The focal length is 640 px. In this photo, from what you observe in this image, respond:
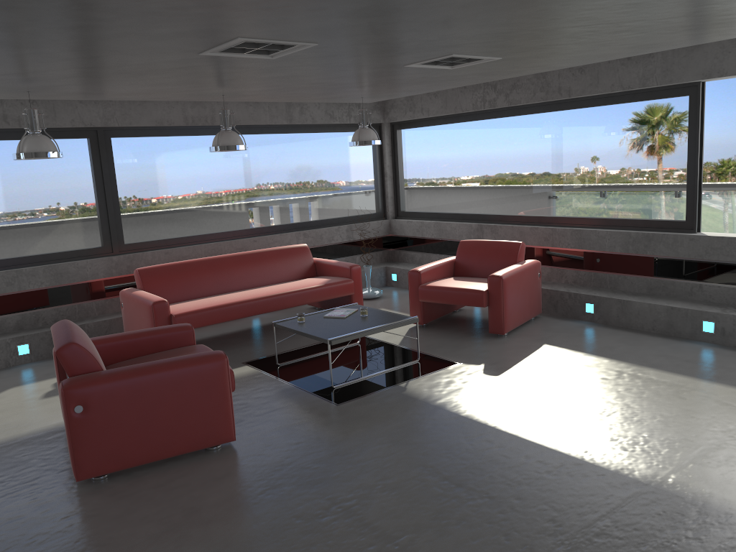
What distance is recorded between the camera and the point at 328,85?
6.28 meters

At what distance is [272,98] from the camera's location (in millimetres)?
7072

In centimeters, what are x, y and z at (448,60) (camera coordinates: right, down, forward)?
(66, -175, 517)

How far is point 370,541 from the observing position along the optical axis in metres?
3.21

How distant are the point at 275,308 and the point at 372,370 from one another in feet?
5.37

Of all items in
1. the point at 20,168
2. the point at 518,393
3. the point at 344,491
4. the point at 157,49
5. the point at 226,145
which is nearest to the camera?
the point at 344,491

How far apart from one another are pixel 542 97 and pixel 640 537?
18.4ft

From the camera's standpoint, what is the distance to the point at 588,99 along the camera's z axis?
7.22 meters

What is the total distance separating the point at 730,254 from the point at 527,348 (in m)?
2.15

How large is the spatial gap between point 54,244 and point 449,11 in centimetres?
565

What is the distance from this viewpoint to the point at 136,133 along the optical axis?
7623mm

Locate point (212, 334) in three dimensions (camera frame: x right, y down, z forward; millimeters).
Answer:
(-1826, 687, 7480)

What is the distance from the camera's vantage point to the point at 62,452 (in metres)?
4.48

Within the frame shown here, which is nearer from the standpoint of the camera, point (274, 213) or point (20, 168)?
point (20, 168)

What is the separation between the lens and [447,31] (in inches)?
154

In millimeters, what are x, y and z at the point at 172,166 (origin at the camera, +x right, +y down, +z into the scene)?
(-2455, -1374, 7988)

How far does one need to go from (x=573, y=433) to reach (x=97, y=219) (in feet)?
19.2

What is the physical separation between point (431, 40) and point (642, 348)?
360cm

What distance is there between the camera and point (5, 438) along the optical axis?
4.79 m

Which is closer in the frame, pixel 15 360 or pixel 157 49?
pixel 157 49

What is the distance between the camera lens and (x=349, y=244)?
9640mm

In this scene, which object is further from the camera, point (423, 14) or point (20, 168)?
point (20, 168)

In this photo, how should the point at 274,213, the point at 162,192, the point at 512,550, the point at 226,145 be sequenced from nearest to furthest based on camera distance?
the point at 512,550 → the point at 226,145 → the point at 162,192 → the point at 274,213
